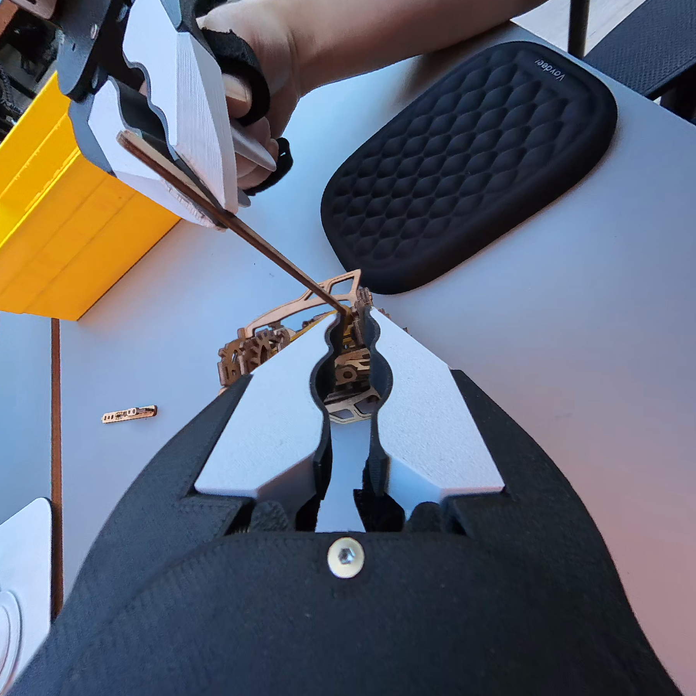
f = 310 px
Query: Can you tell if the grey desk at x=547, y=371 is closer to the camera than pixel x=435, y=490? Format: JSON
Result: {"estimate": false}
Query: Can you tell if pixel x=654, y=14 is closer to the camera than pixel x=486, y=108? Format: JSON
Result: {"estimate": false}
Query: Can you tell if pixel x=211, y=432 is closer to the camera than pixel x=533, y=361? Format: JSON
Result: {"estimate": true}
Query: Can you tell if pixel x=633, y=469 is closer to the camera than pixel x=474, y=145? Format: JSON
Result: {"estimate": true}
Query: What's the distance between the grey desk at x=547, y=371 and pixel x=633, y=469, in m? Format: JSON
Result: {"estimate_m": 0.054}
